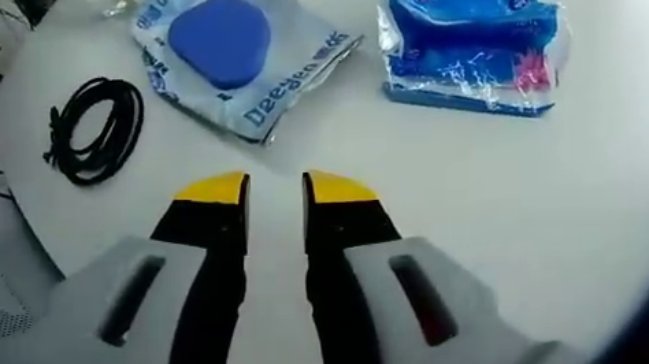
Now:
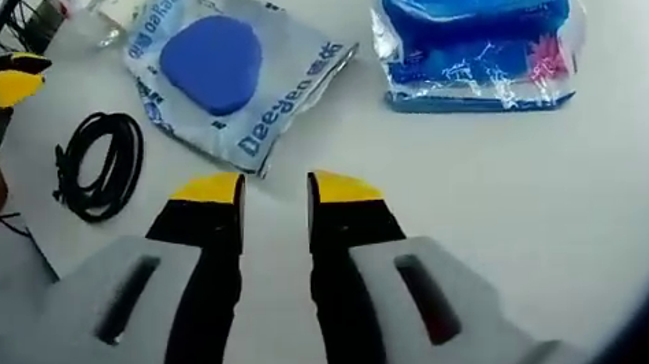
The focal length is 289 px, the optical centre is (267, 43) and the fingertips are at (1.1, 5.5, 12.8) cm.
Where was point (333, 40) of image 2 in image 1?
[339, 30]
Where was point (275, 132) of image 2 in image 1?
[281, 106]
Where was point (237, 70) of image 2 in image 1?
[245, 49]
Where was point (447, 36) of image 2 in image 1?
[444, 38]
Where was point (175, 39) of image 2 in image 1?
[185, 14]
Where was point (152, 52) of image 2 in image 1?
[161, 25]
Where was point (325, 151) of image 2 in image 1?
[325, 131]
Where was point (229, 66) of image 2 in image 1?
[237, 44]
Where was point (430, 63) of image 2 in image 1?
[426, 61]
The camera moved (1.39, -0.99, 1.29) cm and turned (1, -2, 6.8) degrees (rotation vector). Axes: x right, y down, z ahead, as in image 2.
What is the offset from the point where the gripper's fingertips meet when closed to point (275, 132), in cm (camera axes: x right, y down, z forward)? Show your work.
Same point in image 1: (281, 106)
Lens distortion: small
Corrected for the turn = (281, 106) rotated by (-1, 2, -6.8) degrees = (299, 109)
Parallax in x = 299 − 275 = 24 px
Pixels from centre = 299 − 267 = 32 px
Depth = (focal length × move right − pixels from centre × move ahead) ÷ parallax = (289 × 1.39 − 32 × 1.29) ÷ 24 = (401.71 − 41.28) ÷ 24 = 360.43 ÷ 24 = 15.0 cm
Right of the camera ≈ 0.4 cm
Down from the camera ≈ 4.8 cm
From the fingertips = (right, down, depth) − fingertips = (0.4, 4.8, 15.0) − (1.1, 5.5, 12.8) = (-0.7, -0.7, 2.2) cm
Is that point where the fingertips would close? no
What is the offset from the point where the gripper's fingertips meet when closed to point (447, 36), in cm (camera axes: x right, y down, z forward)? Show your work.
Same point in image 1: (444, 38)
Lens distortion: too large to triangulate
Depth ≈ 14.5 cm
Right of the camera ≈ 10.4 cm
Down from the camera ≈ -0.4 cm
From the fingertips = (right, down, depth) − fingertips = (10.4, -0.4, 14.5) − (1.1, 5.5, 12.8) = (9.3, -5.9, 1.7) cm
Is that point where the fingertips would close? no
